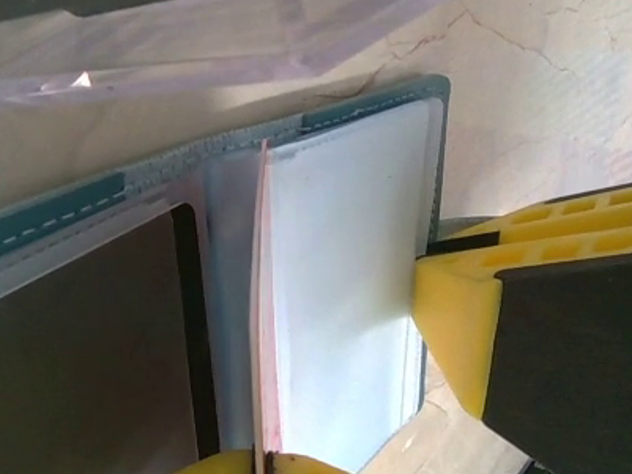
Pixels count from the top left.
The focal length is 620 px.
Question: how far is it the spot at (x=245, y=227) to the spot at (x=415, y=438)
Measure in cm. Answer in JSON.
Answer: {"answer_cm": 14.1}

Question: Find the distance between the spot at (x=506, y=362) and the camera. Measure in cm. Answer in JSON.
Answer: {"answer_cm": 13.4}

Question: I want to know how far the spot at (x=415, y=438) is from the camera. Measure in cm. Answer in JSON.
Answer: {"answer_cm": 21.6}

